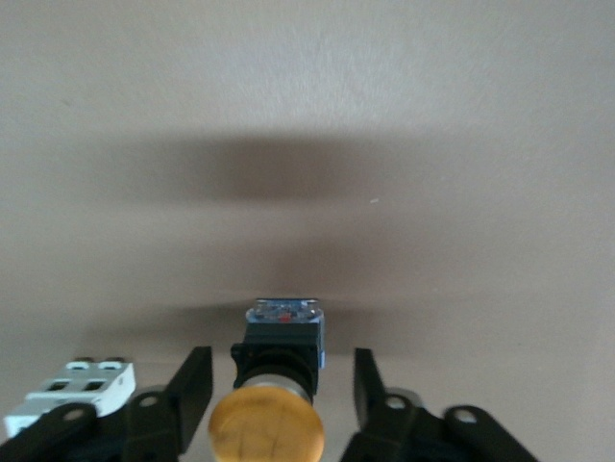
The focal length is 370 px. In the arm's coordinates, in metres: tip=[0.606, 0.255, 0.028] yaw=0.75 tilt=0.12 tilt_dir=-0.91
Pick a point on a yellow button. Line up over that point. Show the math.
Yellow button: pixel (261, 423)
Spot straight below the gripper: (285, 368)
Gap right in the picture: about -0.004 m
Gap up in the picture: about 0.010 m (as if seen from straight overhead; perspective puts the point's pixel below the landing spot)
Picture right, in the arm's axes = (cos(yaw), sin(yaw)) = (cos(0.75), sin(0.75)) = (0.732, 0.682)
Picture up, in the arm's axes = (-sin(yaw), cos(yaw)) = (-0.682, 0.732)
Move = gap right * picture right + gap up * picture up = -0.004 * (0.732, 0.682) + 0.010 * (-0.682, 0.732) = (-0.010, 0.005) m
Goal = tip + move = (0.606, 0.255) + (-0.010, 0.005) = (0.596, 0.260) m
Distance to move = sqrt((-0.010)^2 + 0.005^2) = 0.011 m
Already lined up (within 0.02 m)? 0.011 < 0.02, so yes
